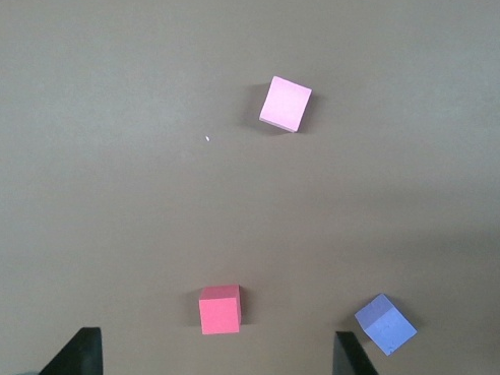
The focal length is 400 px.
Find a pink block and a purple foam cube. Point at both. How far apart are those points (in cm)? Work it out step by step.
Pink block: at (286, 102), depth ≈ 57.6 cm
Purple foam cube: at (380, 319), depth ≈ 61.8 cm
Difference across the image ≈ 36.5 cm
Depth difference = 61.8 - 57.6 = 4.2 cm
Straight-line distance = √(difference across the image² + depth difference²) = √(36.5² + 4.2²) = 36.7 cm
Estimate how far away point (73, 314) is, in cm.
70.2
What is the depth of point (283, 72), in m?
0.63
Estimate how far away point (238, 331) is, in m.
0.63
